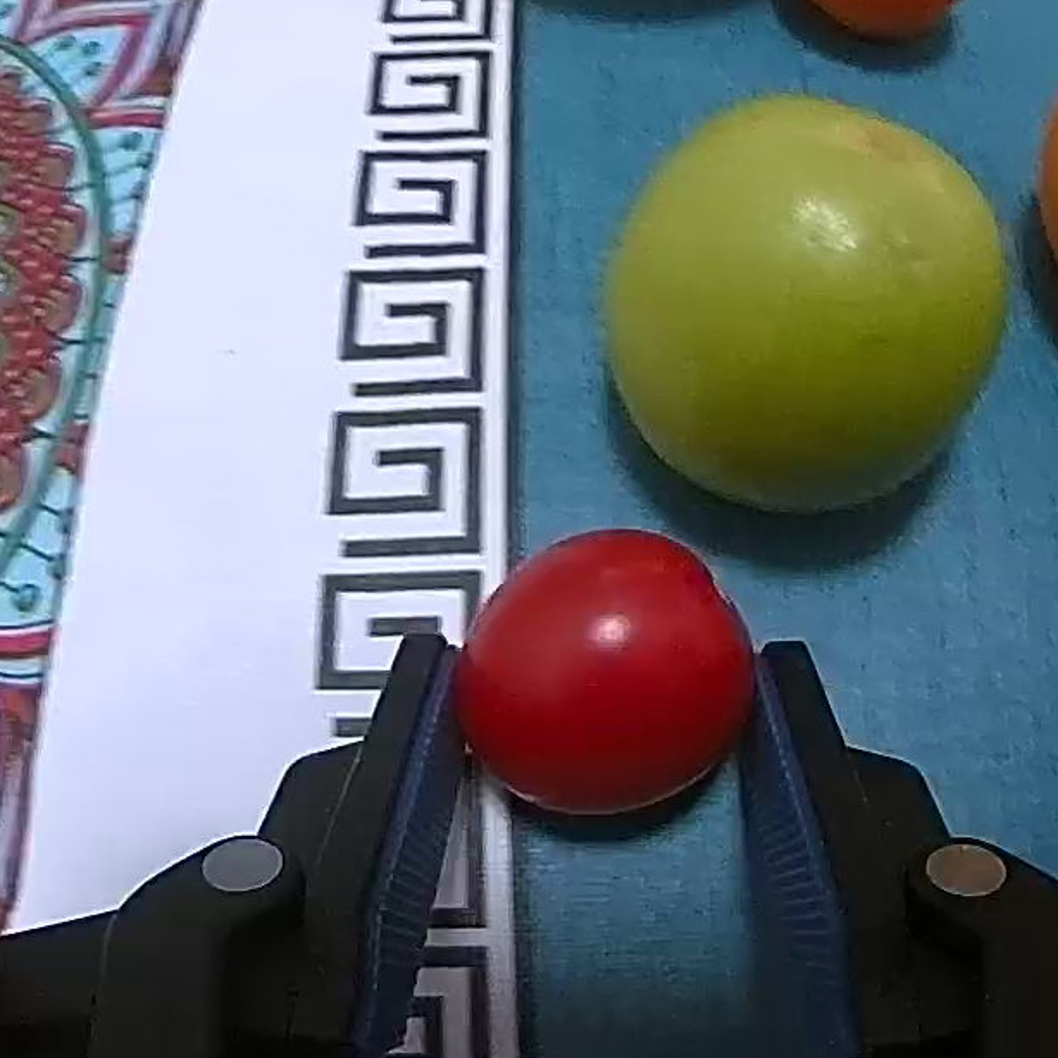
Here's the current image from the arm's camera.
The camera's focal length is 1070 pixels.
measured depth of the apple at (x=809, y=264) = 4.7 inches
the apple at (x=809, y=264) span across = 1.9 inches
